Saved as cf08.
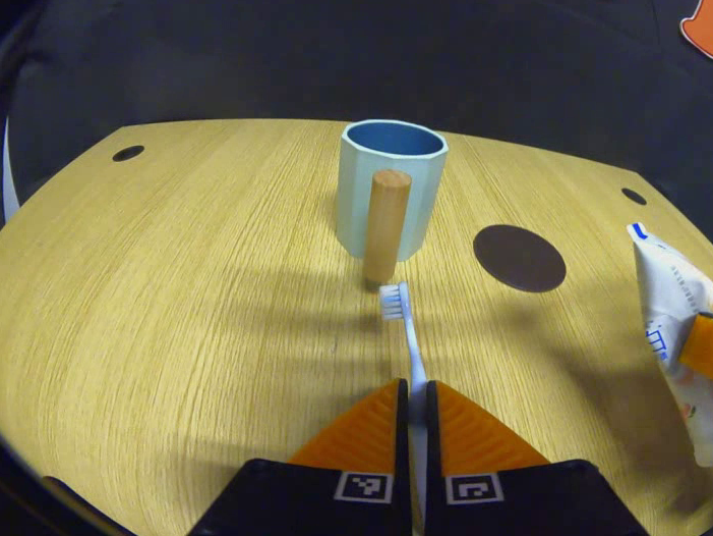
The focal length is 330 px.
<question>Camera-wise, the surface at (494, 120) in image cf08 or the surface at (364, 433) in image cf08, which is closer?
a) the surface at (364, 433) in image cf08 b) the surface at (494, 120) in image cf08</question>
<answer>a)</answer>
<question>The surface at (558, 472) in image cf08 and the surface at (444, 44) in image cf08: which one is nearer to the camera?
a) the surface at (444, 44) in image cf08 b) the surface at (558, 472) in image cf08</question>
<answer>b)</answer>
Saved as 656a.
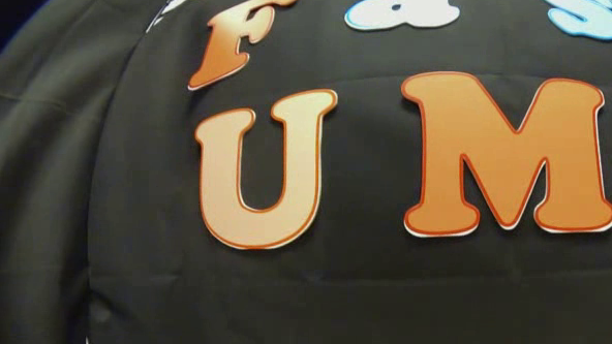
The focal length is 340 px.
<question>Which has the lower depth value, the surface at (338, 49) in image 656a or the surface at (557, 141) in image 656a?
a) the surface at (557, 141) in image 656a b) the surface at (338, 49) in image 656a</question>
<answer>a)</answer>
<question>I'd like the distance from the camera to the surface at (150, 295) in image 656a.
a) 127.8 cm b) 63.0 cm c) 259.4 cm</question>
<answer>b)</answer>
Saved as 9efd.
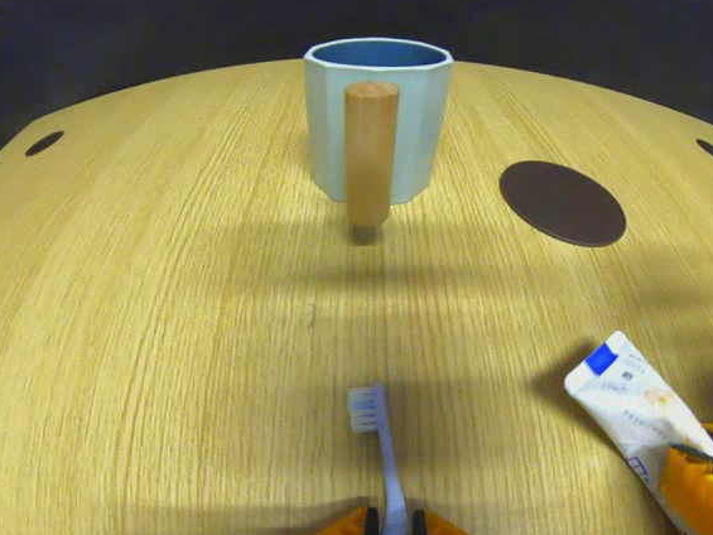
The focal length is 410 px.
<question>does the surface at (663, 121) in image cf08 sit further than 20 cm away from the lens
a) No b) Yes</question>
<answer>b)</answer>
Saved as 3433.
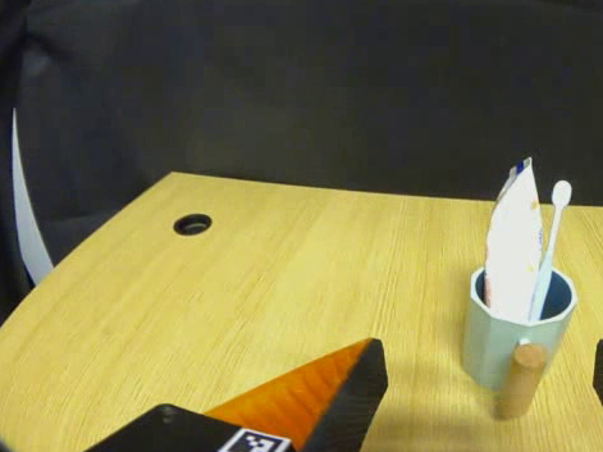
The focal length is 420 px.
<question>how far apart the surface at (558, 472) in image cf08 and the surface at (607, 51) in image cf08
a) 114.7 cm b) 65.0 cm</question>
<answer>b)</answer>
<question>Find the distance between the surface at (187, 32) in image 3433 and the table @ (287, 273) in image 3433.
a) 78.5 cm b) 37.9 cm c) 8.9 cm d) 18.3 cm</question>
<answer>b)</answer>
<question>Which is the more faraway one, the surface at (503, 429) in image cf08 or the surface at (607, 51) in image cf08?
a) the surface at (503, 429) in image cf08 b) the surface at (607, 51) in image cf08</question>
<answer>b)</answer>
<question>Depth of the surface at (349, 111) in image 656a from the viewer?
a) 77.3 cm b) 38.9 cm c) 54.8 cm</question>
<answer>c)</answer>
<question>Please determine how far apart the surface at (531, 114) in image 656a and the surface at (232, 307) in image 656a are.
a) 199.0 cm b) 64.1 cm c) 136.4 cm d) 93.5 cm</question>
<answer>b)</answer>
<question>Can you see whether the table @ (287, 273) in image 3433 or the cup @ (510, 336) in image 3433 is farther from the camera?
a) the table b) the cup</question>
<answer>a)</answer>
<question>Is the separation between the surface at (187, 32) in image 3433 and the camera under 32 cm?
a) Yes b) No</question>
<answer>b)</answer>
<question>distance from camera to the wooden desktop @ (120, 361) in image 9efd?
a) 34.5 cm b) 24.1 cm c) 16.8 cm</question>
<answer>c)</answer>
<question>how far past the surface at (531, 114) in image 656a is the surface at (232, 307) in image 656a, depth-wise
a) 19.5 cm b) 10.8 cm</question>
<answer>b)</answer>
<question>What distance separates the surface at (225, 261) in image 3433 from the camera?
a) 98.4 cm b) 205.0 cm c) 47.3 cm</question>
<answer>c)</answer>
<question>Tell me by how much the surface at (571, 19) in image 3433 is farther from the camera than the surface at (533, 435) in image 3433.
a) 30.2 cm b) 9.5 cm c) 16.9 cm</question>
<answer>b)</answer>
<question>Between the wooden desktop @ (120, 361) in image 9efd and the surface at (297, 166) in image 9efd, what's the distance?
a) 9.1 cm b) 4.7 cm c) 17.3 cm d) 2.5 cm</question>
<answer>c)</answer>
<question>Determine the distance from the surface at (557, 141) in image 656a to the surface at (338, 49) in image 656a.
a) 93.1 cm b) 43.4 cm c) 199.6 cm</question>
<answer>b)</answer>
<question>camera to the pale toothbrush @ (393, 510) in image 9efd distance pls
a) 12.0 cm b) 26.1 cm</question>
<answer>a)</answer>
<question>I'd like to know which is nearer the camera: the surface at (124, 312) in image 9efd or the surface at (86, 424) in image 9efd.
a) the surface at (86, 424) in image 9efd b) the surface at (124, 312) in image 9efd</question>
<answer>a)</answer>
